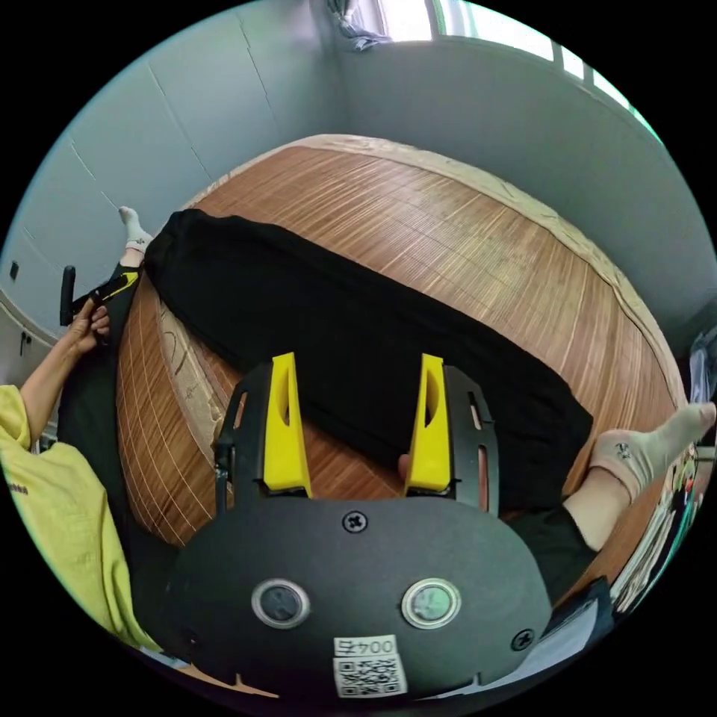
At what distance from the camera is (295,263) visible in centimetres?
29.9

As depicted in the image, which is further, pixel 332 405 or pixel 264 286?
pixel 264 286

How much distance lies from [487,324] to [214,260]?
1.602 feet

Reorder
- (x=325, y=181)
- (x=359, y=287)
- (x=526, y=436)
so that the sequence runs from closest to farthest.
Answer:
1. (x=526, y=436)
2. (x=359, y=287)
3. (x=325, y=181)

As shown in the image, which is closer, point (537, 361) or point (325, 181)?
point (537, 361)

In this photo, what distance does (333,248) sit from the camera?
0.313 m

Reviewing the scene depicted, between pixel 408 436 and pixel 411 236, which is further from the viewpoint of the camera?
pixel 411 236

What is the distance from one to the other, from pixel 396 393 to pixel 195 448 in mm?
270

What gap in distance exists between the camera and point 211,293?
0.990ft

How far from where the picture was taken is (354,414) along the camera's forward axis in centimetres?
21.7

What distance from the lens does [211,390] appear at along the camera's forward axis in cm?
25.2

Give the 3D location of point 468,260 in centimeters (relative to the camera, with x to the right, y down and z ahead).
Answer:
(17.8, -15.7, 27.8)

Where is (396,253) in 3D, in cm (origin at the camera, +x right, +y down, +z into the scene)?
(6.4, -16.5, 29.5)

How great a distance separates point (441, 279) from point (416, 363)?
0.452ft

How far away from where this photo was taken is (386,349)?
0.237 meters

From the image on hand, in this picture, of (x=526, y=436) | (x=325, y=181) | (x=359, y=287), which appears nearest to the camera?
(x=526, y=436)

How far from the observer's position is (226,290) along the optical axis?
11.74 inches

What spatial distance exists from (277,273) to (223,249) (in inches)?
7.05

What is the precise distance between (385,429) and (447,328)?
0.459 ft

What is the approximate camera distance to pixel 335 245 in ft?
1.033

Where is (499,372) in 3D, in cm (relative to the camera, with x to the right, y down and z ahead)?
(17.0, 1.4, 21.2)

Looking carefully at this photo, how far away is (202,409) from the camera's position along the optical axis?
24.4 centimetres

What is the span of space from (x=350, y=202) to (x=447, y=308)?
309mm
